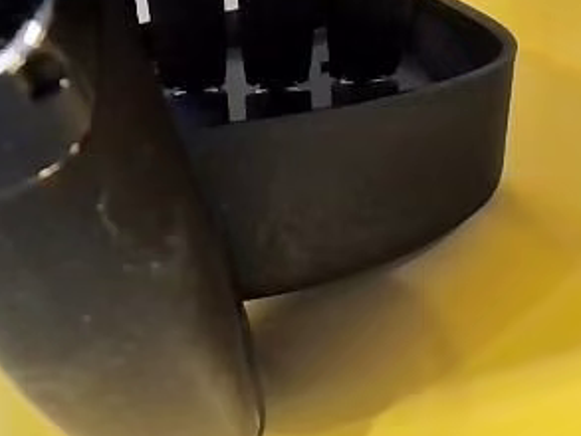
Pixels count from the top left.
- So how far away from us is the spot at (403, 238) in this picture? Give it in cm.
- The camera is 10.1 cm from the spot at (403, 238).
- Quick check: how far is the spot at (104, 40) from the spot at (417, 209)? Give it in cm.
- Roughly 5.9 cm in a straight line.
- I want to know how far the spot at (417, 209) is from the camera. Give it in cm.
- Looks like 9.9 cm.
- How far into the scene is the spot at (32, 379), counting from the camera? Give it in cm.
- Its depth is about 6.9 cm.
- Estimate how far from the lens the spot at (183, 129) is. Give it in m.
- Depth: 0.084 m.
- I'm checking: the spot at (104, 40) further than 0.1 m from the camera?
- nope
